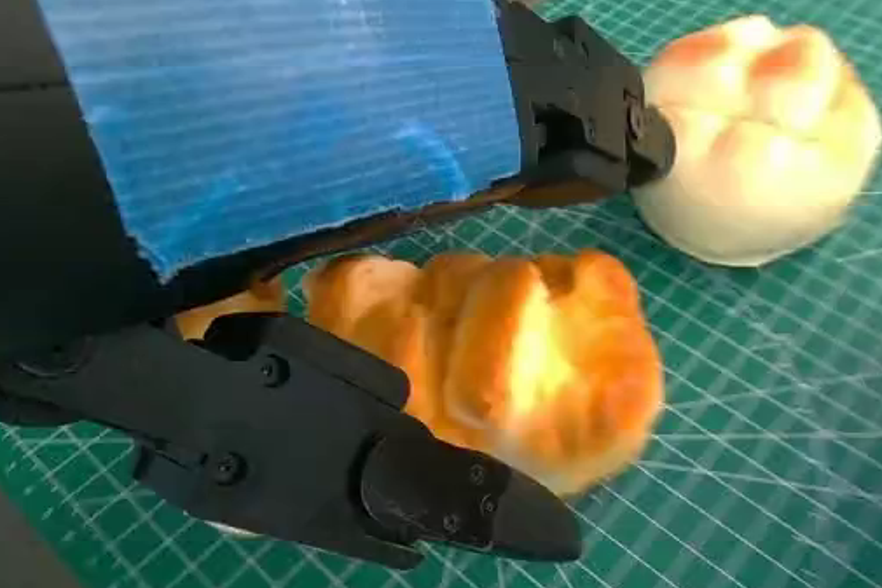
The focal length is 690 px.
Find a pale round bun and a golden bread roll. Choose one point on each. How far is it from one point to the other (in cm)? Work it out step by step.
Pale round bun: at (757, 138), depth: about 17.0 cm
Golden bread roll: at (505, 362), depth: about 13.2 cm
Offset across the image: about 8.3 cm
Depth offset = 17.0 - 13.2 = 3.8 cm
Distance = sqrt(offset across the image^2 + depth offset^2) = sqrt(8.3^2 + 3.8^2) = 9.1 cm
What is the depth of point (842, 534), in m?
0.151
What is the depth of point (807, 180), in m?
0.172
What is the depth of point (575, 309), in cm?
14.5
